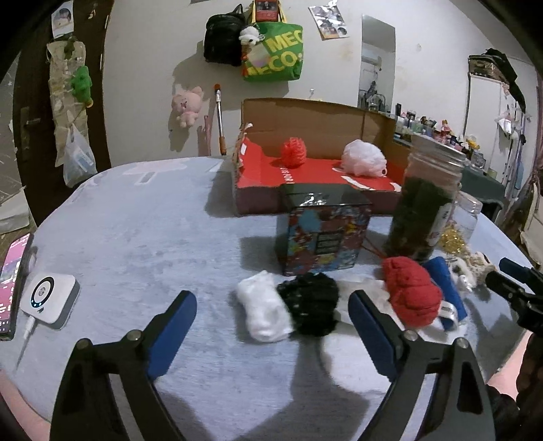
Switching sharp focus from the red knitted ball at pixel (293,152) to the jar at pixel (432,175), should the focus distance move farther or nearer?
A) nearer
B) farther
A) nearer
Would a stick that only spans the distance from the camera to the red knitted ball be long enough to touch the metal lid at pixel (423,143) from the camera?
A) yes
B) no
A) yes
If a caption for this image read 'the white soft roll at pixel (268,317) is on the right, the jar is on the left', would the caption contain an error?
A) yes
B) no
A) yes
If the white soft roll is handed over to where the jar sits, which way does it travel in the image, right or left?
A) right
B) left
A) right
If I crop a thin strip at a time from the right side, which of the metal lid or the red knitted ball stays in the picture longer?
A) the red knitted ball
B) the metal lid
A) the red knitted ball
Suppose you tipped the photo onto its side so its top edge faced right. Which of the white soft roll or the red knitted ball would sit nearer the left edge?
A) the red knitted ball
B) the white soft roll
B) the white soft roll
